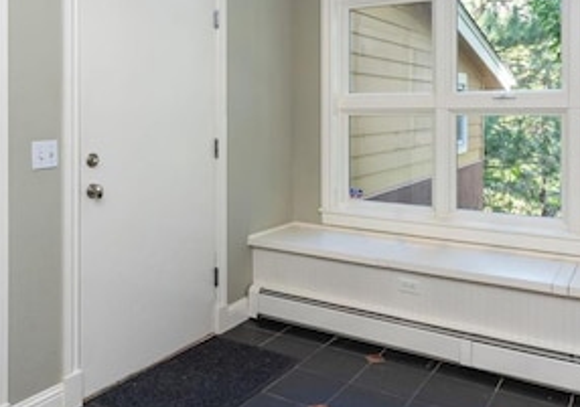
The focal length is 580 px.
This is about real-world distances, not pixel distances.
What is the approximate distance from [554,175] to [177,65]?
206 cm

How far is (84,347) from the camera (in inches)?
103

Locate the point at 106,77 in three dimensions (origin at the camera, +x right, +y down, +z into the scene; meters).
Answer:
(-0.83, -0.57, 2.55)

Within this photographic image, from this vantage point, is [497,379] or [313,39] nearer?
[497,379]

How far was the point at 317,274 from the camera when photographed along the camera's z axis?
3377 mm

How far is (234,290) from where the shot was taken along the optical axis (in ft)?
11.5

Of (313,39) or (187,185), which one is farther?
(313,39)

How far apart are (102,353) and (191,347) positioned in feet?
1.95

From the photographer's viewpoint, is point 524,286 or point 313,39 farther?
point 313,39

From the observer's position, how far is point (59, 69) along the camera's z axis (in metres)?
2.35

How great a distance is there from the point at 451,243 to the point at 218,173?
1.39 meters

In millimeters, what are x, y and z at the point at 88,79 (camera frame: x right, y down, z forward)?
(-883, -546, 2473)

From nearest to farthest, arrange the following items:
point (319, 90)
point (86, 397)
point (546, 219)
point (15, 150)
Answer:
point (15, 150), point (86, 397), point (546, 219), point (319, 90)

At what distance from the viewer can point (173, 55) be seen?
2873 mm

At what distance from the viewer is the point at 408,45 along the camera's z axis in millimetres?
3436

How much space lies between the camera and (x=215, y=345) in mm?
3241

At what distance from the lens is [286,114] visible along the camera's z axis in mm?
3782

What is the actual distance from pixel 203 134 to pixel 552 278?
73.8 inches

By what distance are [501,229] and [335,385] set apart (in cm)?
124

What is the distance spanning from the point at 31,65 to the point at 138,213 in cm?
88

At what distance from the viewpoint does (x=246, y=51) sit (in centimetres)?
337

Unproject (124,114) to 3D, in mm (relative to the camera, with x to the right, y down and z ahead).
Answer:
(-775, -425, 2667)

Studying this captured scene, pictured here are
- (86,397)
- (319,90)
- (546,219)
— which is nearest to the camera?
(86,397)
